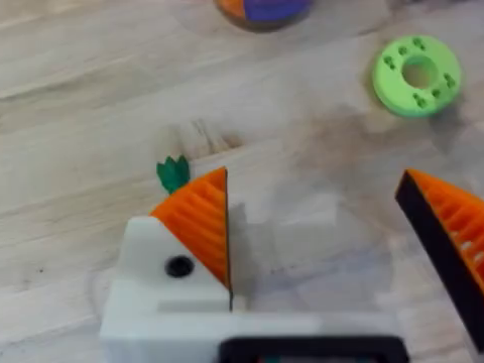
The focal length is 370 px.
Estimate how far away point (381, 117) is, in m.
0.43
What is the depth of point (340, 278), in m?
0.38
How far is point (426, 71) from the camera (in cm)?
43.1
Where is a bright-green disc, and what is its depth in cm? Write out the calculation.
Location: (415, 71)
Edges: (377, 95), (455, 56)
Size in the image = √((455 − 377)² + (95 − 56)²) = 87 px
True size ≈ 9.5 cm
Distance = focal length × true size ÷ size in the image = 370 × 9.5 ÷ 87 = 40.4 cm
